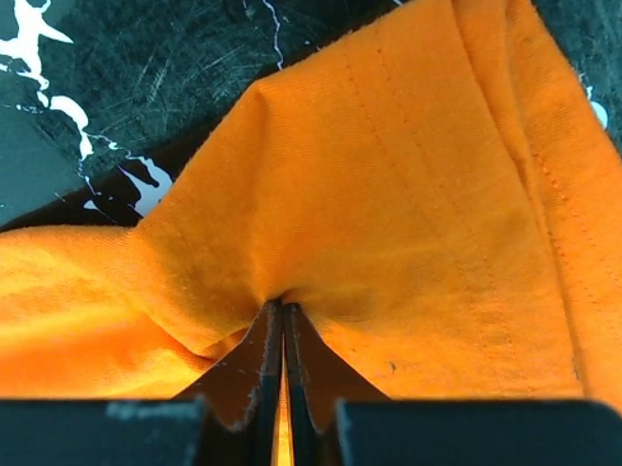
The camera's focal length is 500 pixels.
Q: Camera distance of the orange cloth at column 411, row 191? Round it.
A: The depth is 4 inches.
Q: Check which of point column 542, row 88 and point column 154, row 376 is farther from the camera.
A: Point column 154, row 376 is deeper.
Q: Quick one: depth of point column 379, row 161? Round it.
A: Close to 4 inches.
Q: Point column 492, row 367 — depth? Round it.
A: About 5 inches from the camera.
